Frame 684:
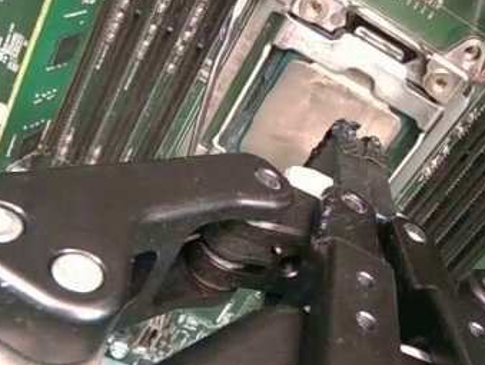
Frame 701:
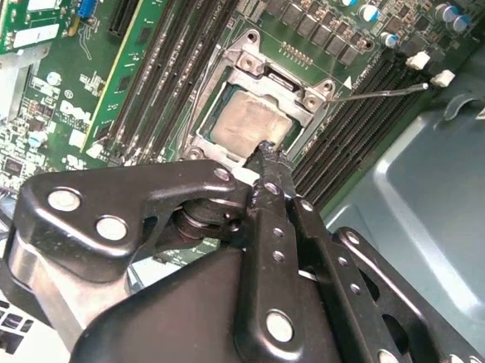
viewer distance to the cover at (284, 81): 201 millimetres
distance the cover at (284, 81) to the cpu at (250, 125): 34 millimetres
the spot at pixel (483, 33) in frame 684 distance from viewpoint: 171 millimetres
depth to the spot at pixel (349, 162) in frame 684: 143 millimetres
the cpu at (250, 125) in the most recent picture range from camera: 211 millimetres
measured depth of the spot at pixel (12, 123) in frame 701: 218 millimetres
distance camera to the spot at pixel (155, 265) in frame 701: 299 millimetres
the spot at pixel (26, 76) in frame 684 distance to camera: 157 millimetres
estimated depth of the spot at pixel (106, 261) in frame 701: 65 millimetres
